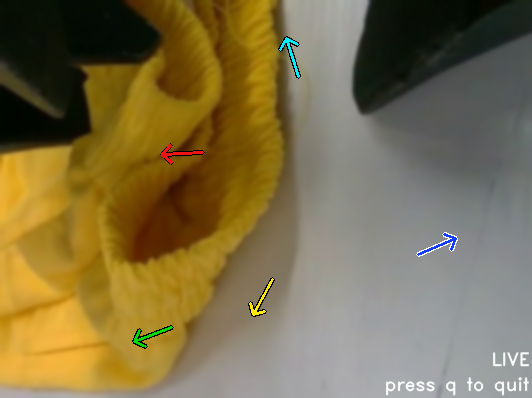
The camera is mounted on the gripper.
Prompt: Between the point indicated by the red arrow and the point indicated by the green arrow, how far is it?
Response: 2.5 in.

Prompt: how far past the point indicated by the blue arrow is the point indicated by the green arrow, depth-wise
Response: 2.2 in.

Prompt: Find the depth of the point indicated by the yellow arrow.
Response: 7.3 in.

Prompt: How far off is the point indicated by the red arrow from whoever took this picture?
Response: 6.8 in.

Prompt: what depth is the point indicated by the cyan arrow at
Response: 7.2 in.

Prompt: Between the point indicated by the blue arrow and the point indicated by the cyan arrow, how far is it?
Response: 3.5 in.

